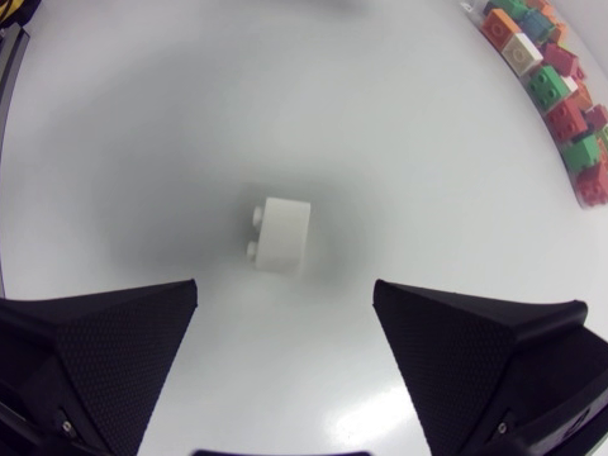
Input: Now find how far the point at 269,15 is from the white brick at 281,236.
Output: 18.2 centimeters
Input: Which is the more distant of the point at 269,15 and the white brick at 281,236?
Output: the point at 269,15
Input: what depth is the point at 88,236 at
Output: 14.1 centimeters
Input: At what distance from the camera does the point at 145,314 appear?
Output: 6.7 centimeters
